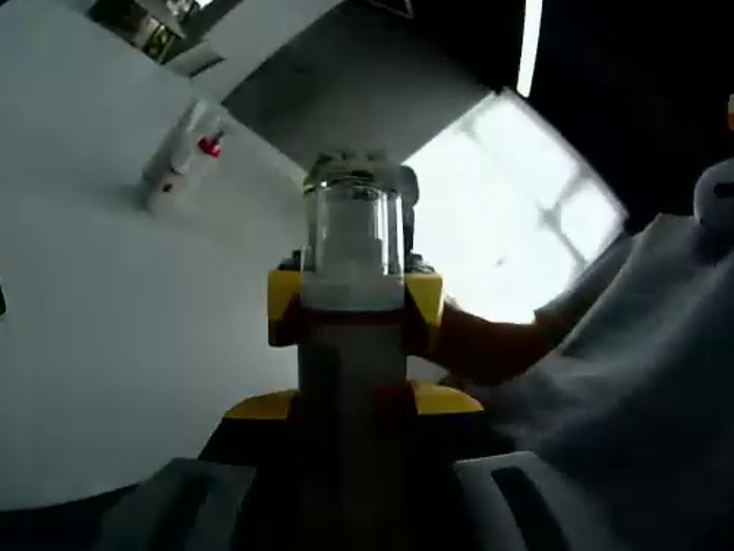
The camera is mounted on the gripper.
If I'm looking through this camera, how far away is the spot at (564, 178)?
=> 241 centimetres.
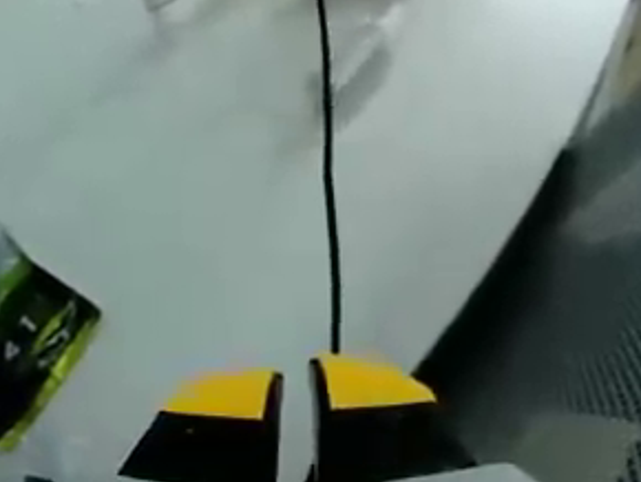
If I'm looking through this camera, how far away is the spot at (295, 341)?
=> 25 centimetres.
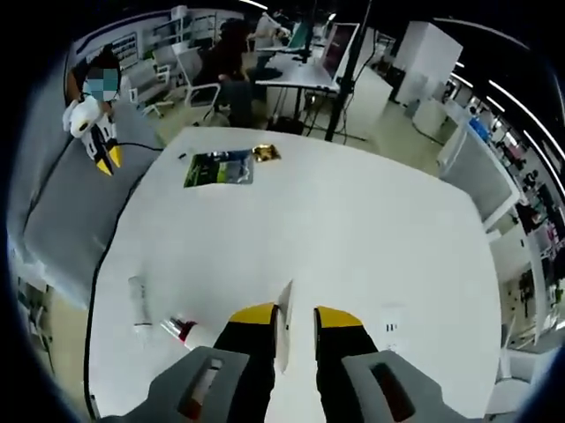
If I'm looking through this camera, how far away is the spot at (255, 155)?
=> 43 centimetres.
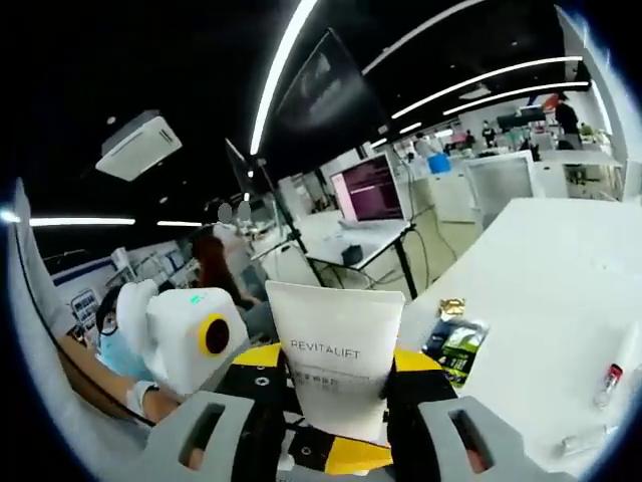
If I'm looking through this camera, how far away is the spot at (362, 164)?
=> 69 centimetres.
